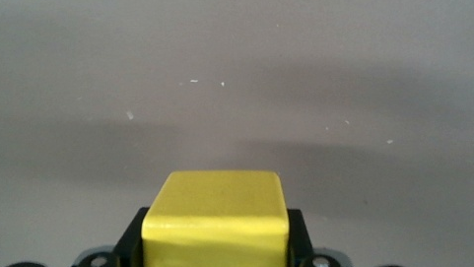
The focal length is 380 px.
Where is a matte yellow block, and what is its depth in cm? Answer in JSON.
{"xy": [216, 227], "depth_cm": 13.2}
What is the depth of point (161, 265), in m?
0.132
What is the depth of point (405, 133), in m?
0.286
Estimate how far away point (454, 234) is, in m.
0.309
